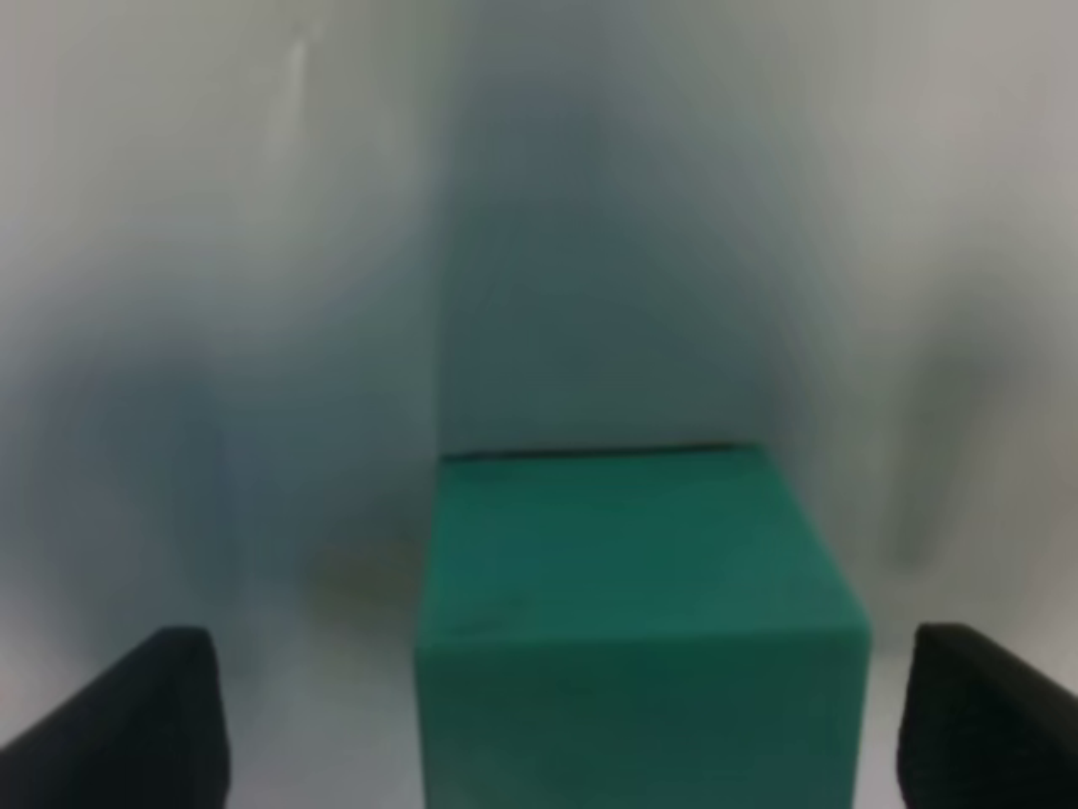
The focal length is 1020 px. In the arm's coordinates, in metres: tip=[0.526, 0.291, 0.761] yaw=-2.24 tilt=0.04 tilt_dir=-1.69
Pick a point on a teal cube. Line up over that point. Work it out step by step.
Teal cube: at (632, 624)
Going straight down, the gripper lands at: (576, 660)
Error right in the image ≈ 0.004 m
Error up in the image ≈ 0.021 m
Image right, in the arm's axes = (cos(yaw), sin(yaw)) = (cos(-2.24), sin(-2.24)) = (-0.620, -0.784)
Image up, in the arm's axes = (-sin(yaw), cos(yaw)) = (0.784, -0.620)
Move = error right × image right + error up × image up = 0.004 × (-0.620, -0.784) + 0.021 × (0.784, -0.620) = (0.014, -0.016) m
Target = tip + move = (0.526, 0.291) + (0.014, -0.016) = (0.540, 0.275) m
Length of the move = √(0.014² + (-0.016)²) = 0.021 m
Lined up to begin with (within 0.02 m)? 0.021 ≥ 0.02, so no
